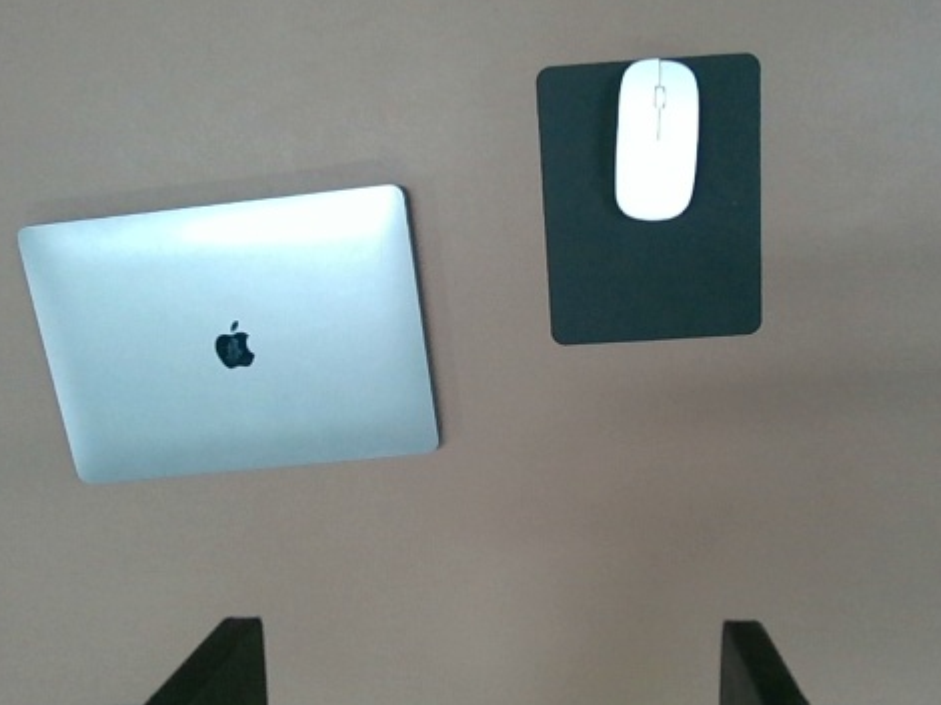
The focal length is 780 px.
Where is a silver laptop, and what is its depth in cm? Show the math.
Pixel: (243, 333)
Edge pixels: (48, 359), (420, 317)
Size in pixels = sqrt((420 - 48)^2 + (359 - 317)^2) = 374 px
True size ≈ 30.7 cm
Depth = focal length * true size / size in pixels = 780 * 30.7 / 374 = 64.0 cm
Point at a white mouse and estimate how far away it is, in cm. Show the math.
Pixel: (657, 143)
Edge pixels: (652, 221), (662, 61)
Size in pixels = sqrt((662 - 652)^2 + (221 - 61)^2) = 160 px
True size ≈ 11.2 cm
Depth = focal length * true size / size in pixels = 780 * 11.2 / 160 = 54.6 cm
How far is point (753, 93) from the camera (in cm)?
57.2
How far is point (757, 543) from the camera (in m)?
0.653
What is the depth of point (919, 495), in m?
0.641
